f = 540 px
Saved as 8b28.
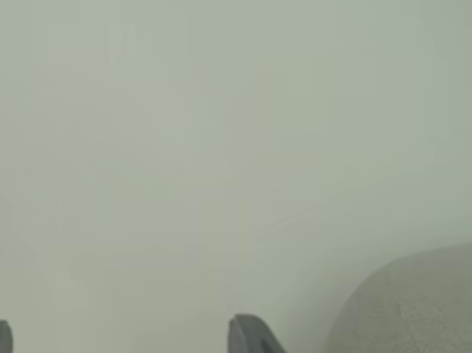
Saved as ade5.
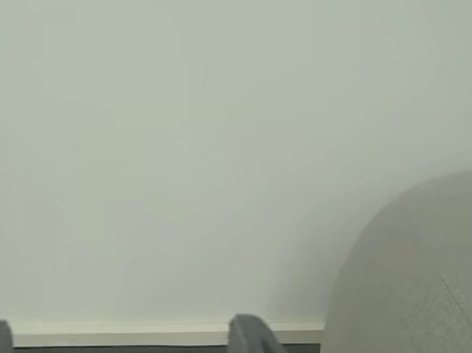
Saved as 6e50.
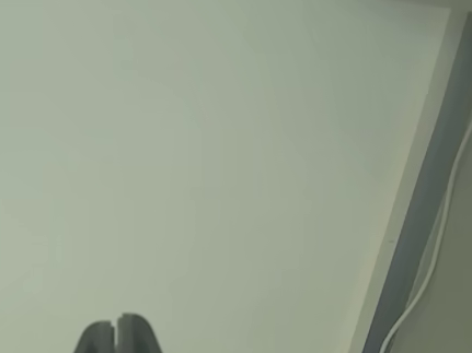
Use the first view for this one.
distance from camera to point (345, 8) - 22 in
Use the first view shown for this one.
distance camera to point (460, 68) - 23 in
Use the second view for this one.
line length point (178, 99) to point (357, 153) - 7 in
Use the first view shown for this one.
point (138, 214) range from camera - 25 in
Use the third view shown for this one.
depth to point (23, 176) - 24 in
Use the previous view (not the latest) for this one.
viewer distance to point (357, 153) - 24 in
